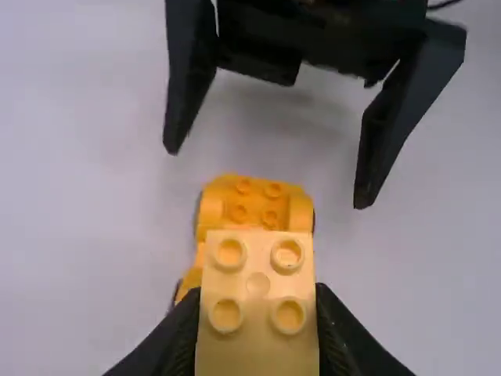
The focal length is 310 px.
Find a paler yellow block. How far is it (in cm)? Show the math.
Location: (258, 309)
Endpoints: (200, 302), (315, 302)
Apparent size = 315 - 200 = 115 px
Actual size: about 3.1 cm
Depth = focal length * actual size / apparent size = 310 * 3.1 / 115 = 8.4 cm
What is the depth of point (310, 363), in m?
0.077
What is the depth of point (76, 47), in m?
0.235
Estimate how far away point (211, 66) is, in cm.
17.1
